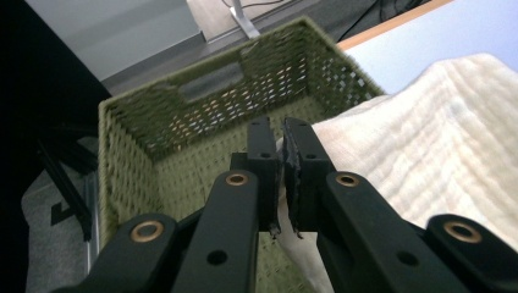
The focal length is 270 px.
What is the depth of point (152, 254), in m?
0.054
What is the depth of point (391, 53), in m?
0.409
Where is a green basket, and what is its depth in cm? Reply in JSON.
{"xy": [174, 123], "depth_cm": 35.8}
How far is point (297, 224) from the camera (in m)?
0.086
